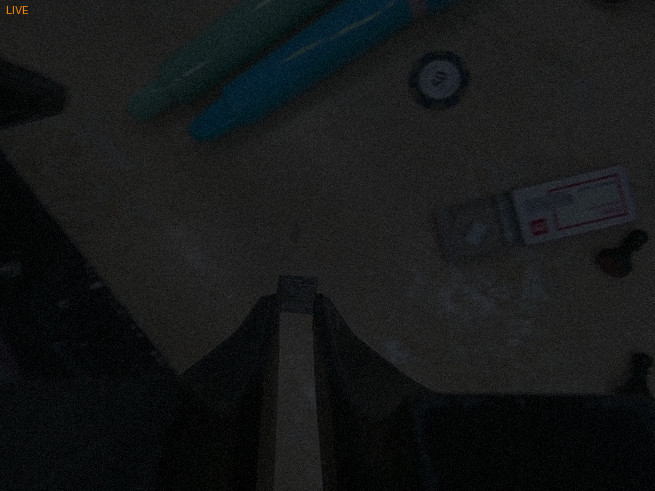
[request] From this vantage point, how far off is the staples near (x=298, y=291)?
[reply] The staples near (x=298, y=291) sit about 150 mm away.
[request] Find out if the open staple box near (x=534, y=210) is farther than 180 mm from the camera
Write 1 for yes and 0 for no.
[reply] 1
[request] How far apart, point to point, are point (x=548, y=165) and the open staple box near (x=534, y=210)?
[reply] Around 37 mm, point to point.
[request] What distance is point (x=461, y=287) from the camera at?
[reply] I'd estimate 311 mm.
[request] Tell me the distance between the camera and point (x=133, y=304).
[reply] Depth: 335 mm.
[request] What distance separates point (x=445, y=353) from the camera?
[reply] The camera is 313 mm from point (x=445, y=353).
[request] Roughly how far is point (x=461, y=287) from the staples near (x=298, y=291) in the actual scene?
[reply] ~191 mm
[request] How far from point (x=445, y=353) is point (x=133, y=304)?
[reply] approx 235 mm
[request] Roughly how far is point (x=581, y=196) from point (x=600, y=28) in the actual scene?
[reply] Somewhere around 113 mm.
